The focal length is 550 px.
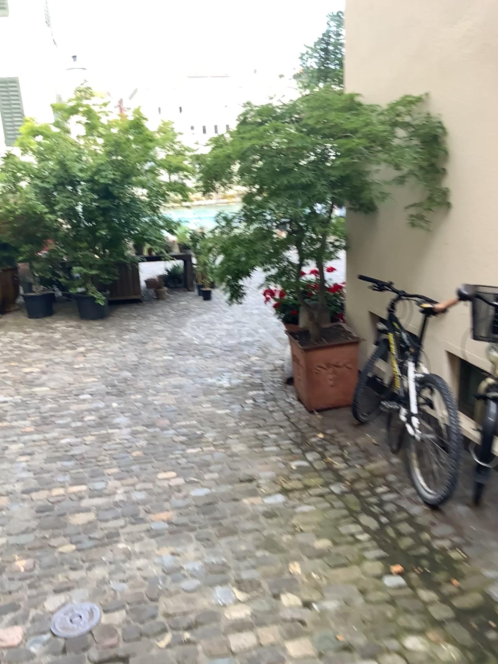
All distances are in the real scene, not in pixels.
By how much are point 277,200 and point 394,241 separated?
0.94 metres

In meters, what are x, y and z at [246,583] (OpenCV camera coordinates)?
(-0.01, 1.08, 2.30)

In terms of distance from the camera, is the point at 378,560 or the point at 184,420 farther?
the point at 184,420

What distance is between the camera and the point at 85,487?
10.4 feet

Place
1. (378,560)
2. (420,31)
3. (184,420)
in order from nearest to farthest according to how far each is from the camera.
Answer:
(378,560) < (420,31) < (184,420)

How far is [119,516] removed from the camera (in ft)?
9.42

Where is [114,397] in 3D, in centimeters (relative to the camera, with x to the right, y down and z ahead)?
(-116, 62, 478)

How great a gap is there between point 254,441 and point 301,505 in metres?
0.90

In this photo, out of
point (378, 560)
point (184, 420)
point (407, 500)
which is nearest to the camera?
point (378, 560)

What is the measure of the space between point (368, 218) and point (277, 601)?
3.07 meters

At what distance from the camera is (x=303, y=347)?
4.27 metres

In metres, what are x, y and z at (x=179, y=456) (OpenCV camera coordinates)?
(-0.44, 0.85, 3.55)

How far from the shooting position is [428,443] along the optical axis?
2.91 m

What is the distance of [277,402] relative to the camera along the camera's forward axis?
455cm

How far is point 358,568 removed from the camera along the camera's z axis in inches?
93.8

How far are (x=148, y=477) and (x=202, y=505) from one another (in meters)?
0.49

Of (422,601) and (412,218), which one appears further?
(412,218)

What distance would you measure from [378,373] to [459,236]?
3.89 feet

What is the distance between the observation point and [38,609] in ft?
7.17

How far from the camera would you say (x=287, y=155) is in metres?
3.39

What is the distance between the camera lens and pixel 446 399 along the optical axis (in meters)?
2.87

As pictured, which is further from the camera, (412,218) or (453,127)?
(412,218)

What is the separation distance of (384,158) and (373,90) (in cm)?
107
